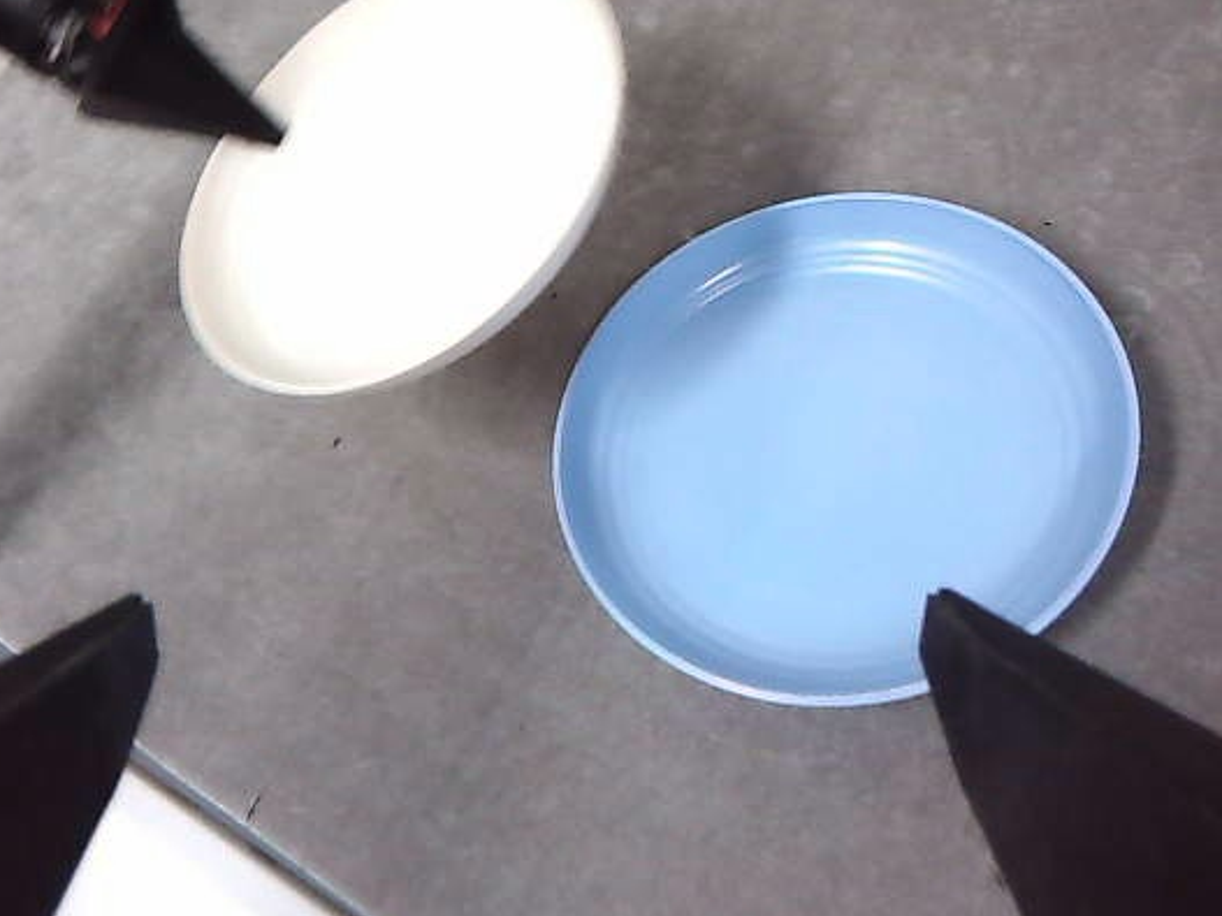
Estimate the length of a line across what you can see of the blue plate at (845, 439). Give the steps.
True span: about 19.6 cm
Opposite edges: (586, 581), (1104, 311)
Span in pixels = sqrt((1104 - 586)^2 + (581 - 311)^2) = 584 px
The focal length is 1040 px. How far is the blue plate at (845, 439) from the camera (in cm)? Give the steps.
Depth = focal length * true span / span in pixels = 1040 * 19.6 / 584 = 34.9 cm
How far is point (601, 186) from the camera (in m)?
0.344
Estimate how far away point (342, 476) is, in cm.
47.1
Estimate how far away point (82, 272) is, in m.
0.622
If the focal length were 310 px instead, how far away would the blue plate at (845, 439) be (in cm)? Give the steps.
Depth = focal length * true span / span in pixels = 310 * 19.6 / 584 = 10.4 cm
